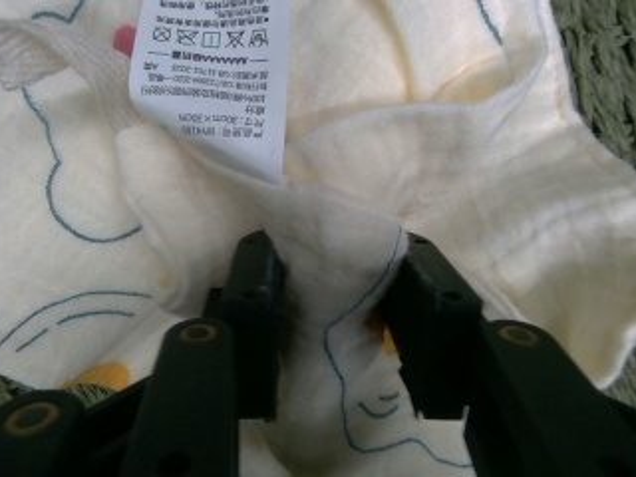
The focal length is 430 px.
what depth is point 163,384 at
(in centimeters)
5.8cm

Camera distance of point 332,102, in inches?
4.1in

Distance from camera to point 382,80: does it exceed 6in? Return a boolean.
false

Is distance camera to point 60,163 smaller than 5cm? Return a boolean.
false

